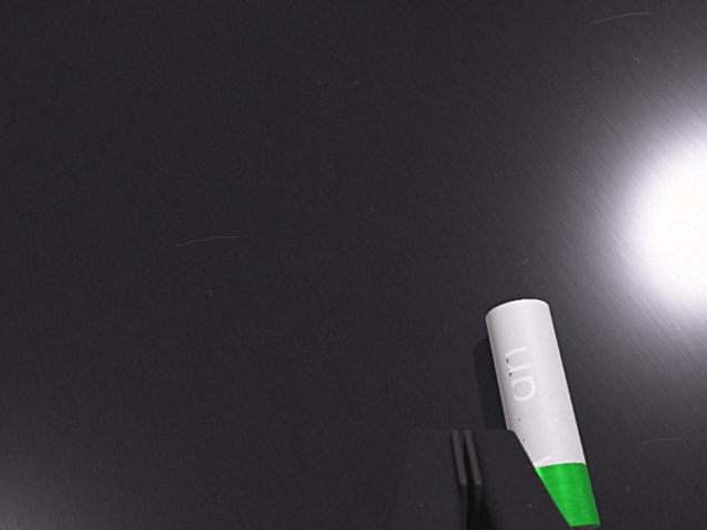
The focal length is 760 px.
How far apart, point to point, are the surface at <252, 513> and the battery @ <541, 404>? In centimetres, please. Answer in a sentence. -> Taking depth into account, the surface at <252, 513> and the battery @ <541, 404> are 10.1cm apart.
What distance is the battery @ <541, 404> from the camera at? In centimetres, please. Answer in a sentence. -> The depth of the battery @ <541, 404> is 22.6cm.
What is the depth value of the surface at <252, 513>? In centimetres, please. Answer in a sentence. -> The surface at <252, 513> has a depth from the camera of 25.1cm.
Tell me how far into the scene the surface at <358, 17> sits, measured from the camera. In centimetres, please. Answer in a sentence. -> Along the camera's viewing axis, the surface at <358, 17> is 33.3cm out.
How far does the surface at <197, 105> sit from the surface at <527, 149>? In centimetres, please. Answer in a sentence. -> The actual distance between the surface at <527, 149> and the surface at <197, 105> is close to 14.1cm.
